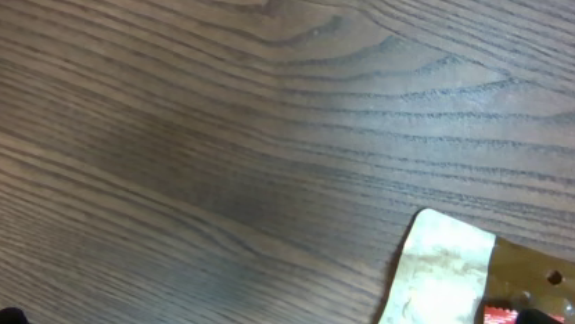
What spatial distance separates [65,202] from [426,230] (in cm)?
20.3

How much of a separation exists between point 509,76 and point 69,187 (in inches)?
9.68

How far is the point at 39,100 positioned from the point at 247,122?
0.12m

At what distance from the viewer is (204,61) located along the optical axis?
241 mm

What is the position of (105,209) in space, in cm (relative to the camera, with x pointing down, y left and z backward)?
(2.7, 10.4, -25.2)

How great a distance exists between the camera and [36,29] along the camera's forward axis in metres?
0.24

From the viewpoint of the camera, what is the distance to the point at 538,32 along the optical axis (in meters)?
0.23

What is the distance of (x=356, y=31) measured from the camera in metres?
0.24

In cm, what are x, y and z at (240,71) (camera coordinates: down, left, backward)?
(-4.8, 2.5, -24.1)

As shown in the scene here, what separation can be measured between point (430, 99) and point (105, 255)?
201 millimetres

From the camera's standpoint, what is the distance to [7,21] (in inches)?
9.57

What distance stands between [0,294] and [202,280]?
127 mm

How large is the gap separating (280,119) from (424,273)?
0.11 meters

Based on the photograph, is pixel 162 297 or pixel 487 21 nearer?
pixel 487 21

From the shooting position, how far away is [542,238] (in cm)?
24.5

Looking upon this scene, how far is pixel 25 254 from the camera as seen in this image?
0.26m

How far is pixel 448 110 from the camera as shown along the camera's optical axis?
240 millimetres

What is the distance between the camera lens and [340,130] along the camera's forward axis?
24.3 cm

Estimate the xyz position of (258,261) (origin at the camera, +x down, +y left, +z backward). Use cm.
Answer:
(5.6, 1.7, -25.2)
